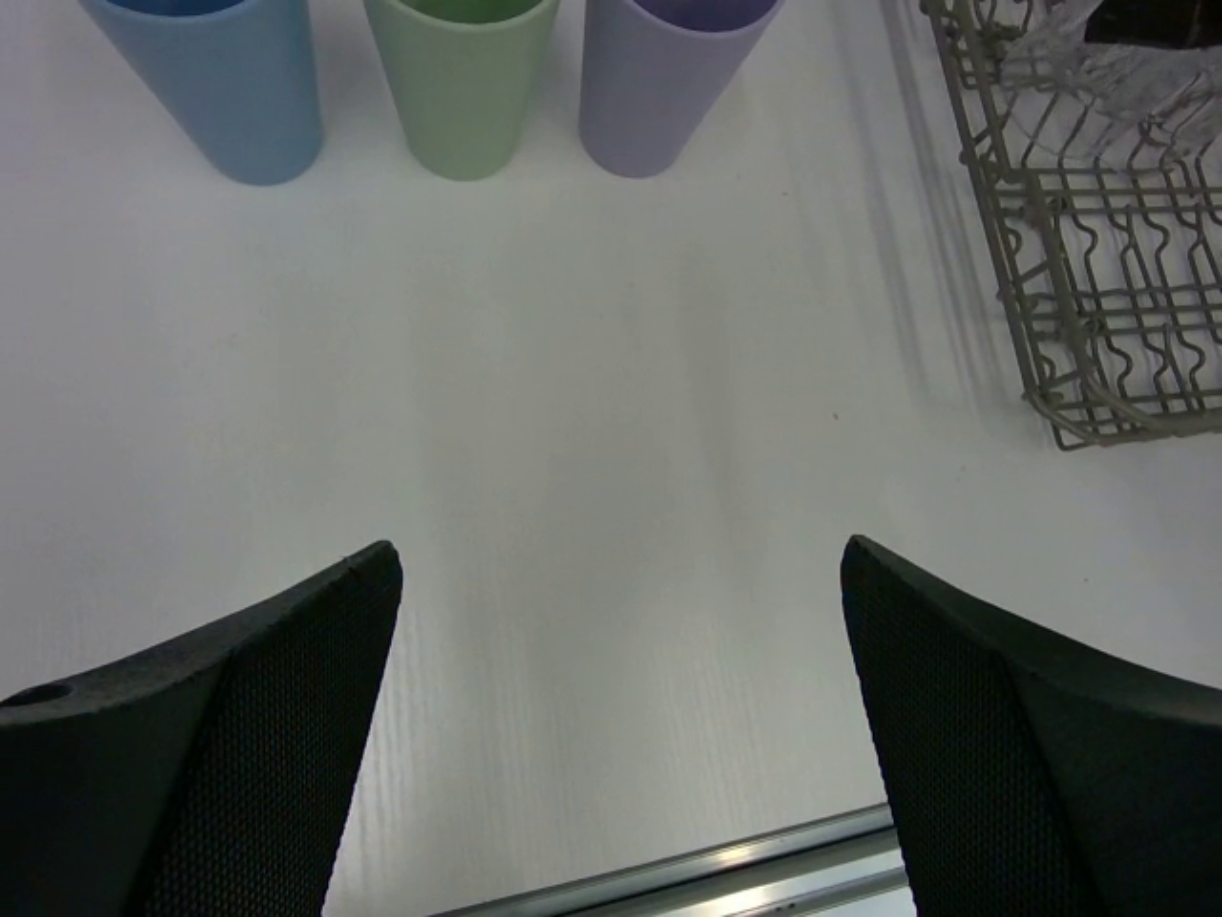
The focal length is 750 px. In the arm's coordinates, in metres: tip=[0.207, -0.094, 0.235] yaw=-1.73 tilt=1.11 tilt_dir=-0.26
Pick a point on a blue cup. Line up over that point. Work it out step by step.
Blue cup: at (226, 65)
Where the gripper would land: (524, 601)
Gap right in the picture ≈ -0.128 m
Gap up in the picture ≈ 0.197 m
Picture right, in the arm's axes = (cos(yaw), sin(yaw)) = (cos(-1.73), sin(-1.73)) = (-0.159, -0.987)
Picture up, in the arm's axes = (-sin(yaw), cos(yaw)) = (0.987, -0.159)
Move = gap right × picture right + gap up × picture up = -0.128 × (-0.159, -0.987) + 0.197 × (0.987, -0.159) = (0.215, 0.095) m
Goal = tip + move = (0.207, -0.094) + (0.215, 0.095) = (0.422, 0.001) m
Distance to move = √(0.215² + 0.095²) = 0.235 m
Lined up already (within 0.02 m)? 0.235 ≥ 0.02, so no
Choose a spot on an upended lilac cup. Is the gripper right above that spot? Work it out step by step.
Upended lilac cup: at (663, 58)
Where the gripper would land: (524, 601)
Gap right in the picture ≈ 0.044 m
Gap up in the picture ≈ 0.224 m
Picture right, in the arm's axes = (cos(yaw), sin(yaw)) = (cos(-1.73), sin(-1.73)) = (-0.159, -0.987)
Picture up, in the arm's axes = (-sin(yaw), cos(yaw)) = (0.987, -0.159)
Move = gap right × picture right + gap up × picture up = 0.044 × (-0.159, -0.987) + 0.224 × (0.987, -0.159) = (0.214, -0.079) m
Goal = tip + move = (0.207, -0.094) + (0.214, -0.079) = (0.421, -0.173) m
Distance to move = √(0.214² + (-0.079)²) = 0.228 m
Lined up (within 0.02 m)? 0.228 ≥ 0.02, so no
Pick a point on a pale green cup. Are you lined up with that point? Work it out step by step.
Pale green cup: at (461, 58)
Where the gripper would land: (524, 601)
Gap right in the picture ≈ -0.040 m
Gap up in the picture ≈ 0.208 m
Picture right, in the arm's axes = (cos(yaw), sin(yaw)) = (cos(-1.73), sin(-1.73)) = (-0.159, -0.987)
Picture up, in the arm's axes = (-sin(yaw), cos(yaw)) = (0.987, -0.159)
Move = gap right × picture right + gap up × picture up = -0.040 × (-0.159, -0.987) + 0.208 × (0.987, -0.159) = (0.212, 0.006) m
Goal = tip + move = (0.207, -0.094) + (0.212, 0.006) = (0.419, -0.088) m
Distance to move = √(0.212² + 0.006²) = 0.212 m
Lined up (within 0.02 m)? 0.212 ≥ 0.02, so no
